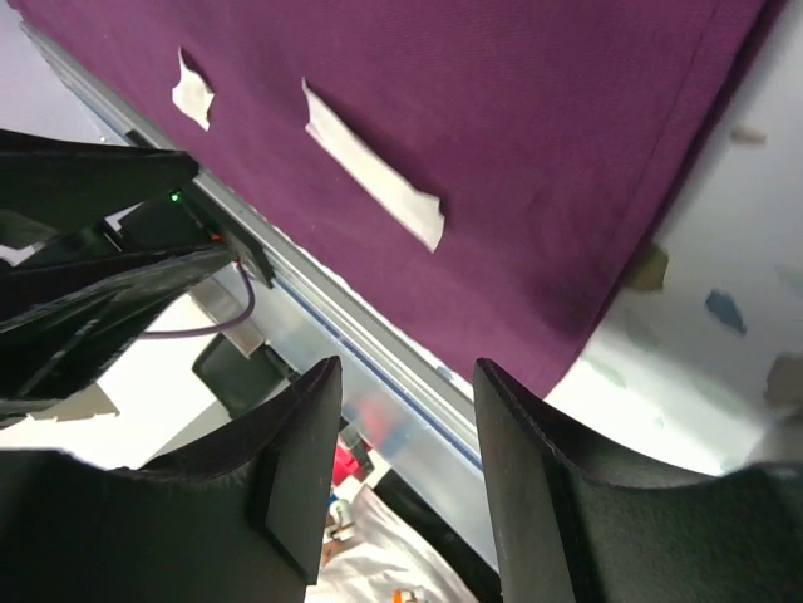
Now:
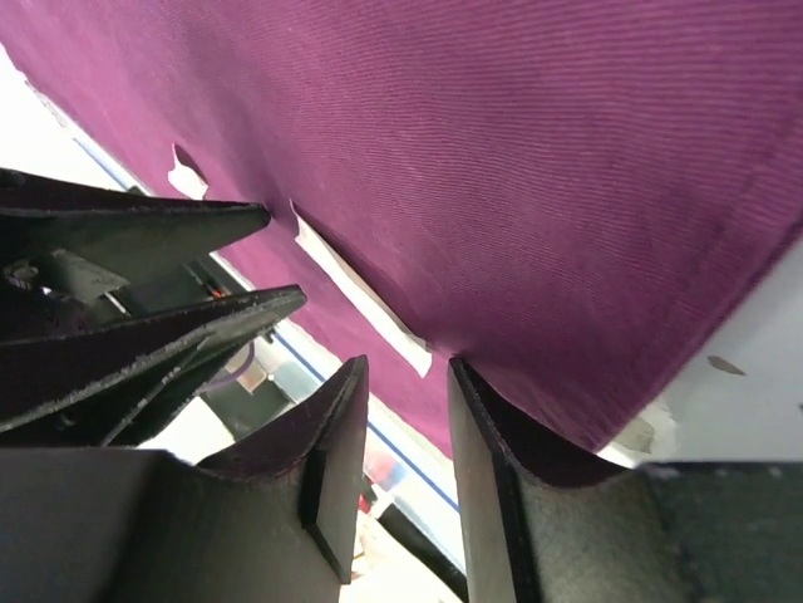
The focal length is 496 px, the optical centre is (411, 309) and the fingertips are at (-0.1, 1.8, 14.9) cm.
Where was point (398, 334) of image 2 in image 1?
[411, 206]
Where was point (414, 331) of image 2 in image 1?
[427, 191]
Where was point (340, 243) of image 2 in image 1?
[354, 117]
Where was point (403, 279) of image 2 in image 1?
[419, 141]
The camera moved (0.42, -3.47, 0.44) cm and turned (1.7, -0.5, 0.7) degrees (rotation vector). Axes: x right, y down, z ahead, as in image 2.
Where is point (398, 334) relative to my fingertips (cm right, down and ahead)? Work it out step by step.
Same point in image 1: (411, 206)
Lens distortion: small
With the camera's turn undone = (411, 206) rotated by (-1.7, 0.5, -0.7) degrees = (414, 221)
Shift in y = 221 - 334 = -113 px
Pixels from centre = 221 - 309 = -88 px
Depth = (focal length * move down - pixels from centre * move ahead) / shift = (496 * (-3.47) - (-88) * 0.44) / (-113) = (-1721.12 - (-38.72)) / (-113) = -1682.4 / (-113) = 14.9 cm
Right of the camera = (x - centre x) * depth / focal length = (398 - 411) * 14.9 / 496 = -0.4 cm
Down from the camera = (y - centre y) * depth / focal length = (334 - 309) * 14.9 / 496 = 0.8 cm
Offset = (right, down, depth) - fingertips = (-0.4, 0.8, 14.9) - (-0.1, 1.8, 14.9) = (-0.3, -1.0, 0.0) cm
Is that point where the fingertips would close? maybe
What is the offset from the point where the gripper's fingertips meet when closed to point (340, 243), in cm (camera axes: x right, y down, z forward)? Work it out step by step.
Same point in image 1: (354, 117)
Lens distortion: small
With the camera's turn undone = (354, 117) rotated by (-1.7, 0.5, -0.7) degrees = (357, 135)
Shift in y = 135 - 243 = -108 px
Pixels from centre = 135 - 309 = -174 px
Depth = (focal length * move down - pixels from centre * move ahead) / shift = (496 * (-3.47) - (-174) * 0.44) / (-108) = (-1721.12 - (-76.56)) / (-108) = -1644.56 / (-108) = 15.2 cm
Right of the camera = (x - centre x) * depth / focal length = (340 - 411) * 15.2 / 496 = -2.2 cm
Down from the camera = (y - centre y) * depth / focal length = (243 - 309) * 15.2 / 496 = -2.0 cm
Offset = (right, down, depth) - fingertips = (-2.2, -2.0, 15.2) - (-0.1, 1.8, 14.9) = (-2.1, -3.8, 0.3) cm
Is that point where the fingertips would close? no
